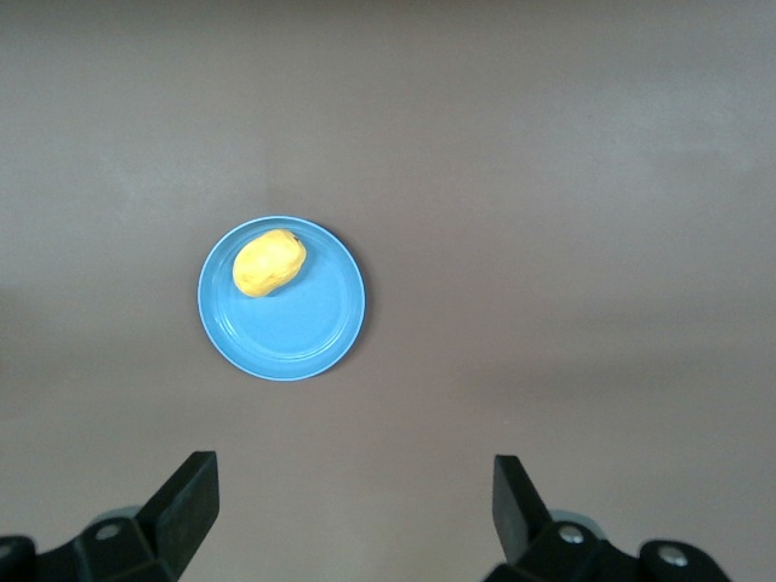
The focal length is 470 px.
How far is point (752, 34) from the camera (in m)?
0.53
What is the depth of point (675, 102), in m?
0.54
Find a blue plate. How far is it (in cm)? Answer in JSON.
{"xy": [289, 334], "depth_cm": 57.9}
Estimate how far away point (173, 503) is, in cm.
11.9
